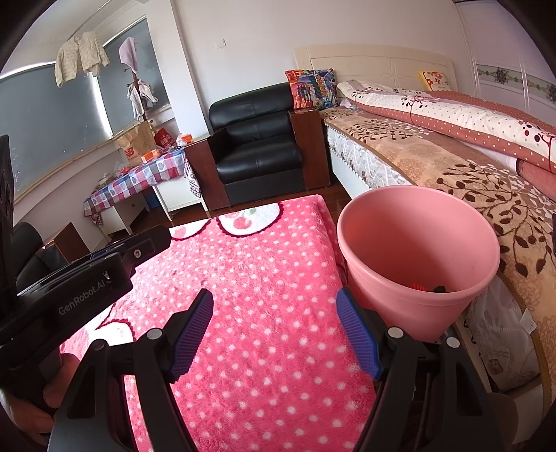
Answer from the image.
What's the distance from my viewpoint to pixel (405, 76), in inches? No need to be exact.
~51 in
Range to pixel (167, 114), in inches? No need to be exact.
~67 in
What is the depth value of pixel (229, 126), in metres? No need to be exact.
~1.62 m
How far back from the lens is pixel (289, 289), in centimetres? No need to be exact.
~24 cm
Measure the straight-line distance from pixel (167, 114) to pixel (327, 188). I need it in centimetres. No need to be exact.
~171 cm
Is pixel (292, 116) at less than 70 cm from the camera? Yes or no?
No
